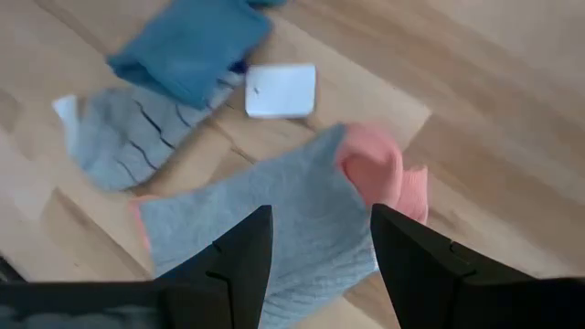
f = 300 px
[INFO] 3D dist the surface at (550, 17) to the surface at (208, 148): 22.3 centimetres.
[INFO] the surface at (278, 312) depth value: 17.8 centimetres.
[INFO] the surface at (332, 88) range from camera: 19.4 centimetres.
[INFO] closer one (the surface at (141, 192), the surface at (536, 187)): The surface at (536, 187).
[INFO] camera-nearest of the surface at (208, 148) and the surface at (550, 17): The surface at (550, 17).
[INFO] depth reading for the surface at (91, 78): 25.0 centimetres.
